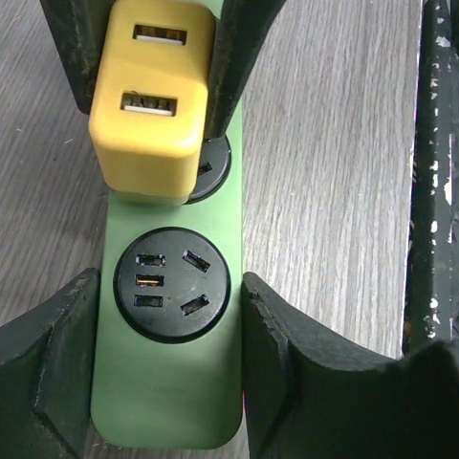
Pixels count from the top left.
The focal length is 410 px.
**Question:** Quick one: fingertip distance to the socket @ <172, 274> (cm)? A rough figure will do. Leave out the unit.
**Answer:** 2

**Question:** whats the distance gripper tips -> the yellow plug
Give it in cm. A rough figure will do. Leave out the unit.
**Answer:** 7

